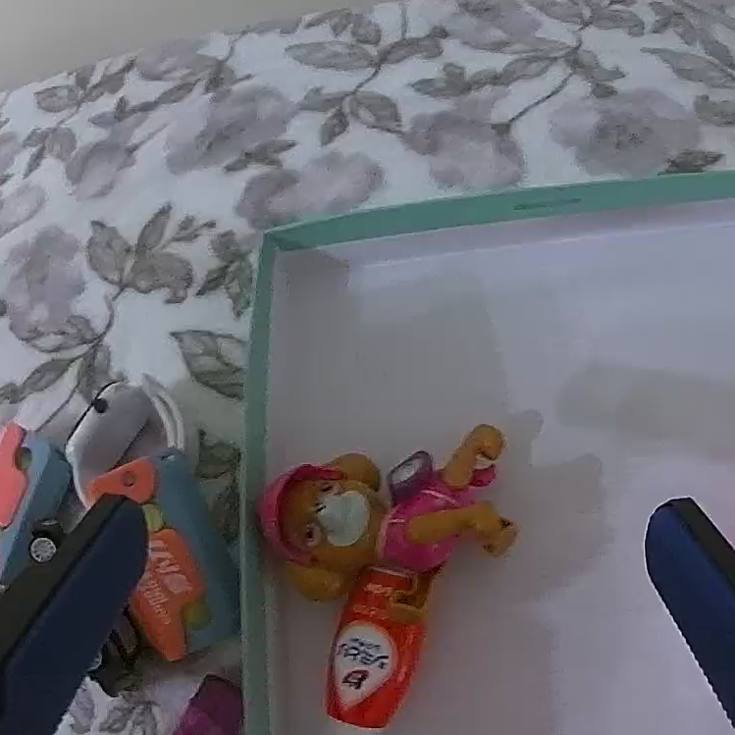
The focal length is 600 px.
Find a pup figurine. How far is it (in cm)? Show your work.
Pixel: (329, 519)
Edge pixels: (268, 544), (470, 494)
Size in pixels = √((470 - 268)² + (544 - 494)²) = 208 px
True size ≈ 6.5 cm
Depth = focal length × true size / size in pixels = 600 × 6.5 / 208 = 18.8 cm
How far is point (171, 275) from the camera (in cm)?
27.5
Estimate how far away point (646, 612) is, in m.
0.174
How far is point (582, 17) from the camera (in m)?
0.320
